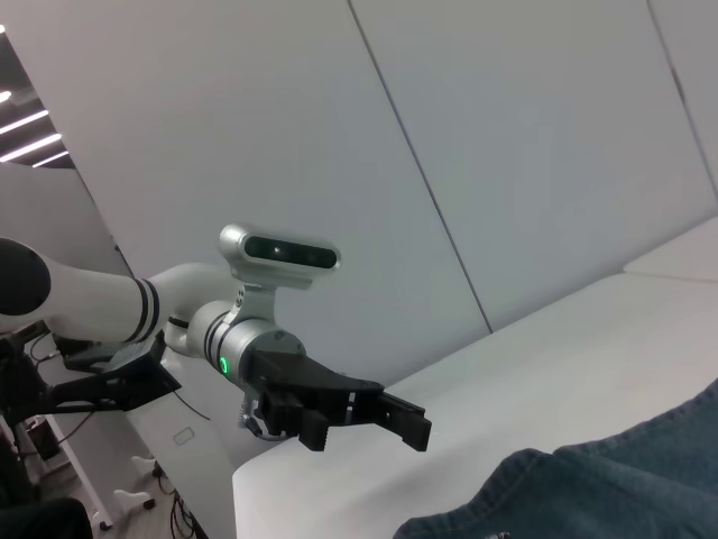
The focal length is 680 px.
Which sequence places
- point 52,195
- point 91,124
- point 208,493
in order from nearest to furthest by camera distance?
1. point 91,124
2. point 208,493
3. point 52,195

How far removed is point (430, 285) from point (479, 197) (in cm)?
13.7

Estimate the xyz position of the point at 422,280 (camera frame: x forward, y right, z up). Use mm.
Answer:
(912, 75, -12)

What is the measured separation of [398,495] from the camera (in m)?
0.599

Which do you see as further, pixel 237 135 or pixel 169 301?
pixel 237 135

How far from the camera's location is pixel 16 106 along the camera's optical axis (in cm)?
378.5

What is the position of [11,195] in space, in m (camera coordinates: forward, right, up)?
(2.424, -1.253, 0.265)

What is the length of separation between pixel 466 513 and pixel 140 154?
1.866 ft

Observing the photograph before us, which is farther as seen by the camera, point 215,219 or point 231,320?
point 215,219

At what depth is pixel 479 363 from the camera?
827 mm

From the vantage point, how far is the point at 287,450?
0.830 m

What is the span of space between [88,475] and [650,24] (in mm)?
2535

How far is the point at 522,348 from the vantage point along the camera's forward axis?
81.4 cm

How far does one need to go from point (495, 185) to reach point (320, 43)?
29.5 centimetres

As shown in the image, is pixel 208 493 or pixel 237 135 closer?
pixel 237 135

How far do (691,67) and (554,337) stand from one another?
1.496ft

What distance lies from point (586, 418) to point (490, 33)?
1.762ft

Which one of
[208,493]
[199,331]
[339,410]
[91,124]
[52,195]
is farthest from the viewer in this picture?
[52,195]

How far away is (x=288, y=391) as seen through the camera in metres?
0.486

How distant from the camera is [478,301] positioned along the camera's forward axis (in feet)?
3.062

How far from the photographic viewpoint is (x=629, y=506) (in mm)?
437

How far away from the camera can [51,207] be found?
8.572 ft

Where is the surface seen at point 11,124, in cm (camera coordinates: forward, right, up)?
(383.3, -198.2, 82.1)
